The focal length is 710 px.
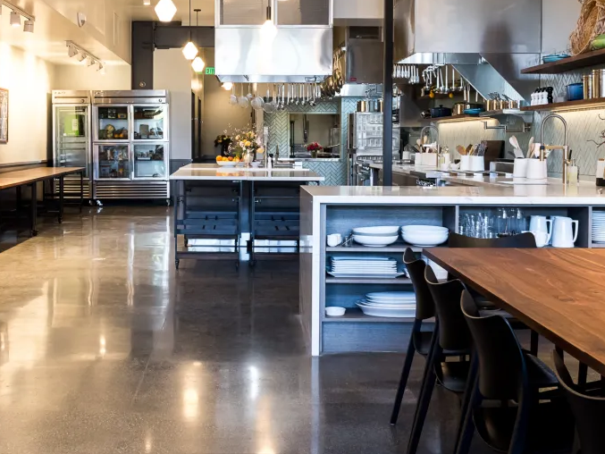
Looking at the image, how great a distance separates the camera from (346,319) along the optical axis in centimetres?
423

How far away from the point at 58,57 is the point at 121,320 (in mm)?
7784

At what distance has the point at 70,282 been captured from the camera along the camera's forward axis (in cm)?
598

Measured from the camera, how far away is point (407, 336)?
172 inches

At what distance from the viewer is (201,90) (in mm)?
14274

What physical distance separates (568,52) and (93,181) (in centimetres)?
835

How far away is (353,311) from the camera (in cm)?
440

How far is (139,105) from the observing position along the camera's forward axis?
11.9 metres

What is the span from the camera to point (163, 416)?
321cm

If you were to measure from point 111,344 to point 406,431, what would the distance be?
195 centimetres

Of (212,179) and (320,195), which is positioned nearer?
(320,195)

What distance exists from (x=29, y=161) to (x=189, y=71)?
144 inches

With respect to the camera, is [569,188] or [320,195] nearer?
[320,195]

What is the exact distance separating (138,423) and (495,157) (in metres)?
5.52

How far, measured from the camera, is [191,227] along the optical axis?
22.7 feet

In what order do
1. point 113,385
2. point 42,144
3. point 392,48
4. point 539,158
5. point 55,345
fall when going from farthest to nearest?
point 42,144, point 392,48, point 539,158, point 55,345, point 113,385

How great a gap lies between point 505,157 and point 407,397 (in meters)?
4.57

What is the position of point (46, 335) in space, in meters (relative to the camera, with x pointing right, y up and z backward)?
(-1.62, -0.68, -4.42)

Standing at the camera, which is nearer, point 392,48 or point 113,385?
point 113,385

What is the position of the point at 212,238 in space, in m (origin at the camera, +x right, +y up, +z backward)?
(-0.91, -0.10, -7.04)

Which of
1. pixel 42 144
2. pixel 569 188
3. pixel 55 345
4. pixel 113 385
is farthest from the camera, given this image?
pixel 42 144

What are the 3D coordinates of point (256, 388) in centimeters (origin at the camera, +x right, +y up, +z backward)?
(-24, -79, -361)

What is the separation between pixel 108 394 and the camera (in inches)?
136
